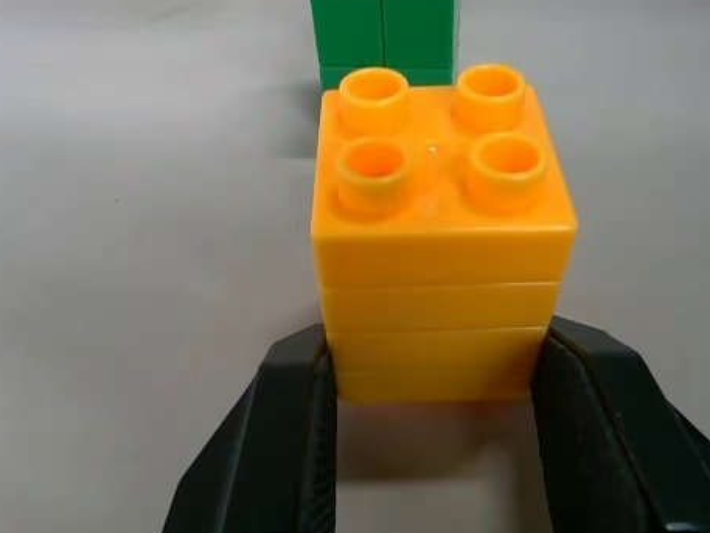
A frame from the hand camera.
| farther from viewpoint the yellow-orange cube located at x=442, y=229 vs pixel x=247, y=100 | pixel x=247, y=100 |
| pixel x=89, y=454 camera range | 0.09 metres |
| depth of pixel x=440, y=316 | 0.08 metres |
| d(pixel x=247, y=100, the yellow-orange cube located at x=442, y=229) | 0.12 metres |
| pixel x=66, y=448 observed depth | 0.10 metres |
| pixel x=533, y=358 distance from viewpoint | 0.09 metres |
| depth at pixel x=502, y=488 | 0.09 metres |
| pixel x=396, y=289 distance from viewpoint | 0.08 metres |
